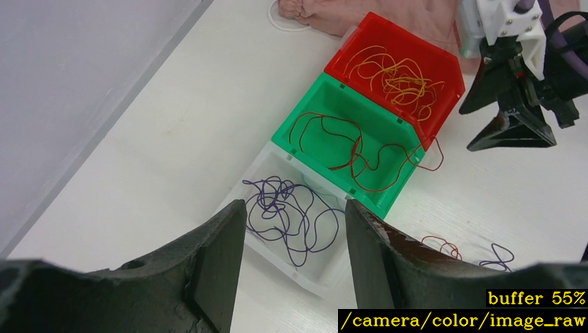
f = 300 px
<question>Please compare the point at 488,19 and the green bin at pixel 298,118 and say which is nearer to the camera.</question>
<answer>point at 488,19</answer>
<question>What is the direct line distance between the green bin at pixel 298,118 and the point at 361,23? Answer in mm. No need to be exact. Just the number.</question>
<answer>174</answer>
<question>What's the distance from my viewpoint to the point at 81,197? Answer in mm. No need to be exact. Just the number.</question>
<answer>457</answer>
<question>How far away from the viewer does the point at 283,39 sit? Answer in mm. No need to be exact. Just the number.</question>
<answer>513</answer>
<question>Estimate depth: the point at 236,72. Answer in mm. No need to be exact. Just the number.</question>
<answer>501</answer>
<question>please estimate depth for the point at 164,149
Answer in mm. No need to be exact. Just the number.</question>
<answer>471</answer>
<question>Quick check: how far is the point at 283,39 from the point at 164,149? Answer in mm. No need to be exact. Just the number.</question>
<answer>271</answer>
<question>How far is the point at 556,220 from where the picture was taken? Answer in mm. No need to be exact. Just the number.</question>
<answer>425</answer>
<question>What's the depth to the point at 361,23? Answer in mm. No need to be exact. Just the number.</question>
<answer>430</answer>
